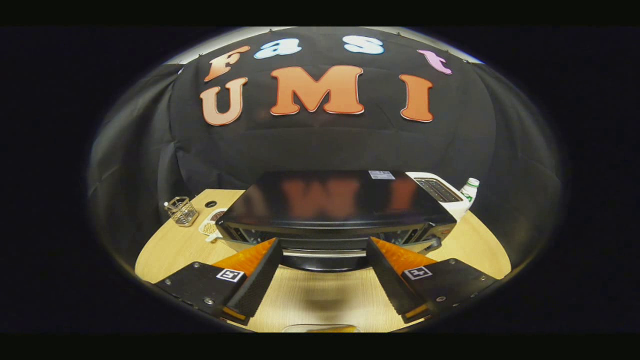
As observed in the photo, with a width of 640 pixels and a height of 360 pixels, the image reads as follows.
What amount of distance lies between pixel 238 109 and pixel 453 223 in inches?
37.93

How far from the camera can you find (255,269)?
92 mm

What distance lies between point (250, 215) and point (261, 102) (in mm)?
695

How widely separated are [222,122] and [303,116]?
1.560ft

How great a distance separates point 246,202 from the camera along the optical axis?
0.26 m

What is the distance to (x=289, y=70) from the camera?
55.5 centimetres

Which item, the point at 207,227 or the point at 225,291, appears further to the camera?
the point at 207,227

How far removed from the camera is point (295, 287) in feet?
0.92

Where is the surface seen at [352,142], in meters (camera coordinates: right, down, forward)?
(0.131, -0.237, 0.730)

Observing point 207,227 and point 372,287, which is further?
point 207,227

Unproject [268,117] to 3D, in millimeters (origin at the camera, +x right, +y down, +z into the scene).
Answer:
(-270, -382, 695)

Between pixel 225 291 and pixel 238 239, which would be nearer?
pixel 225 291

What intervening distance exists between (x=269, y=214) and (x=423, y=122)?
80.5 cm

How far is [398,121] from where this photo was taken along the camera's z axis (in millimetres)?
651

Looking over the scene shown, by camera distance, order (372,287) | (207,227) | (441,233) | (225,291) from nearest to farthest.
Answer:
(225,291) → (441,233) → (372,287) → (207,227)

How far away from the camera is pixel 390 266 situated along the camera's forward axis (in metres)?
0.10

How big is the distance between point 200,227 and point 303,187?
0.46 meters

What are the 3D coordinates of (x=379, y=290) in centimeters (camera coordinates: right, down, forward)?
(11.6, 25.0, 26.0)

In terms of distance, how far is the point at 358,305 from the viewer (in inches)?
9.13

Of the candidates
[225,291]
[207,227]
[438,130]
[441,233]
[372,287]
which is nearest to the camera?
[225,291]

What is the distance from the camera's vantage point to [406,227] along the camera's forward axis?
7.78 inches

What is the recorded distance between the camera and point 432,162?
0.73m

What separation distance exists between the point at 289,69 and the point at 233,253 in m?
0.86
